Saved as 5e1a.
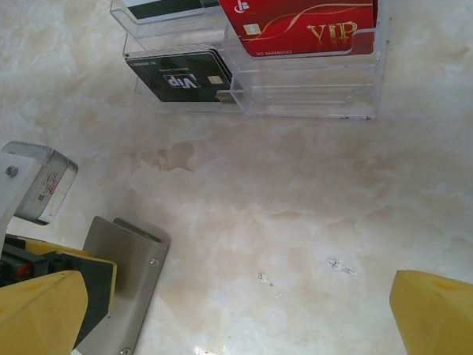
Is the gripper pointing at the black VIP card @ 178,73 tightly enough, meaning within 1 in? no
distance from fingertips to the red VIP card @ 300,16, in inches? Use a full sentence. Measured at the fingertips, my distance to the red VIP card @ 300,16 is 6.3 in.
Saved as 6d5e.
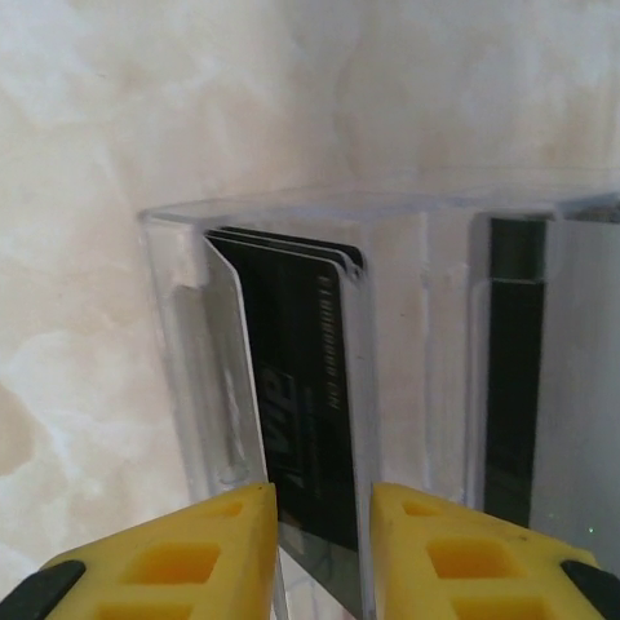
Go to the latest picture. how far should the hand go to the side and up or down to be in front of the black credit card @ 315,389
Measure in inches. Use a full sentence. To center the black credit card @ 315,389 on the tool axis, the gripper moves 0.1 in to the left and 0.7 in up.
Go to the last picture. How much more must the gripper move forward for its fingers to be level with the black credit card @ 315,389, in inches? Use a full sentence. Only counting the approach direction, the black credit card @ 315,389 is forward of the fingertip plane by 0.5 in.
